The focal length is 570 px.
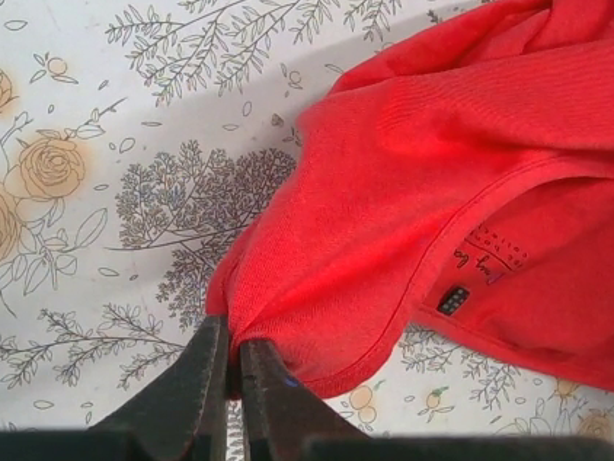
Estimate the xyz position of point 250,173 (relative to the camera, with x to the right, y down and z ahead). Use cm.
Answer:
(-2.7, -2.7, 27.1)

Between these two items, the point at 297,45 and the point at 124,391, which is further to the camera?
the point at 297,45

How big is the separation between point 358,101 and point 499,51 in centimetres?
10.5

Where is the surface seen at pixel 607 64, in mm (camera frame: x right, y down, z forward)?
(136, -75, 281)

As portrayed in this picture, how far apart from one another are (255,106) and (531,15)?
0.153 m

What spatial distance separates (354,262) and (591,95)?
0.536ft

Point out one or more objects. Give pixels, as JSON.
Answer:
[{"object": "red cloth", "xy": [485, 172]}]

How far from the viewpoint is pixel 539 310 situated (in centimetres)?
30.9

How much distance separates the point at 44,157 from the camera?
0.233 m

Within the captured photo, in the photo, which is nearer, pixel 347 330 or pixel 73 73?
pixel 347 330

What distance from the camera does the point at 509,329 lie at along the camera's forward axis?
1.008ft

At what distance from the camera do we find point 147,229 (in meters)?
0.249

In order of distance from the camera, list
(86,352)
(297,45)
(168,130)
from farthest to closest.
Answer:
(297,45) > (168,130) > (86,352)

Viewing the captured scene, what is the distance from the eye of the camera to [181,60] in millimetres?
261

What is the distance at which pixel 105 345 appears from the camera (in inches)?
9.37

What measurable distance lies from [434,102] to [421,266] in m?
0.074

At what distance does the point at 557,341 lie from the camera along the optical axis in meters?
0.311

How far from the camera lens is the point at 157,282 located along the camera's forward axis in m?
0.249
